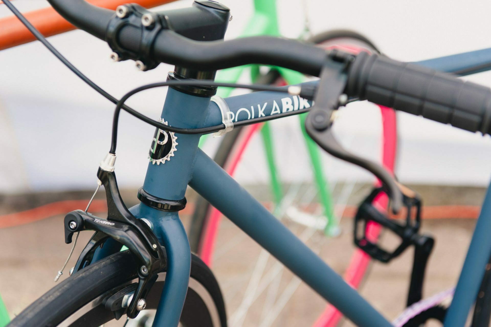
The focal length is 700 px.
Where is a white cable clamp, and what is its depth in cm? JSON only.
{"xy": [224, 116], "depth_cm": 63.6}
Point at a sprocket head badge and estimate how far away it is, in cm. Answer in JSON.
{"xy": [162, 145], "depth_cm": 60.3}
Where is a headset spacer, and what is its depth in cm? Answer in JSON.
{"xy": [160, 201], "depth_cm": 60.9}
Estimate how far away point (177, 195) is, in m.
0.619
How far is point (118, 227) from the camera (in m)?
0.581
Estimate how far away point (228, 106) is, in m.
0.652
